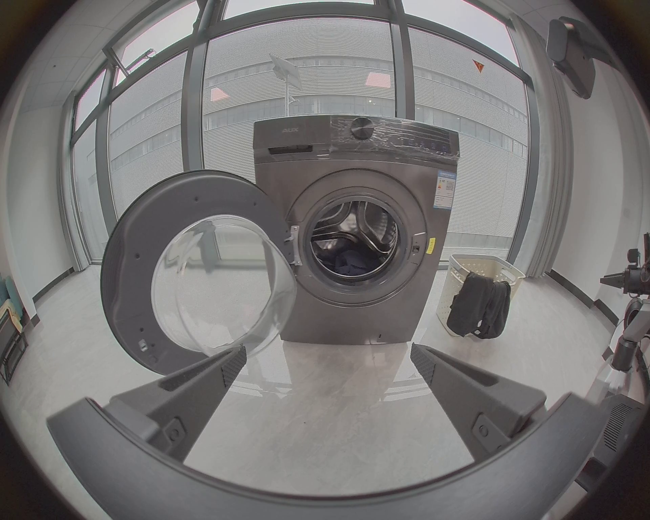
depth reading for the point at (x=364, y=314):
63.2 cm
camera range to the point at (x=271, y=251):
37.4 cm
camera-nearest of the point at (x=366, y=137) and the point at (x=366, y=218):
The point at (x=366, y=137)
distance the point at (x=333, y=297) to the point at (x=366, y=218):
38.6 cm
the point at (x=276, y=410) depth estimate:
46.4 cm
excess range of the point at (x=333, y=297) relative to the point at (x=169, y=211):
40.2 cm
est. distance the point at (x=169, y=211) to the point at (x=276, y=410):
63.8 cm
